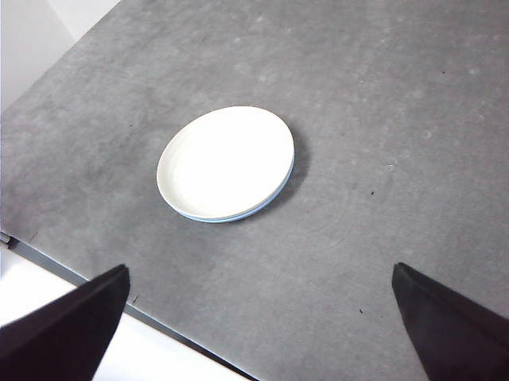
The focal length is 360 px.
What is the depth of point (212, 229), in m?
0.485
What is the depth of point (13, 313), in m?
0.479
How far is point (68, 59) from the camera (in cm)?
81.3
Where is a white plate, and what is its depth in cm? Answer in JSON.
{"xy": [227, 164], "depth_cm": 52.8}
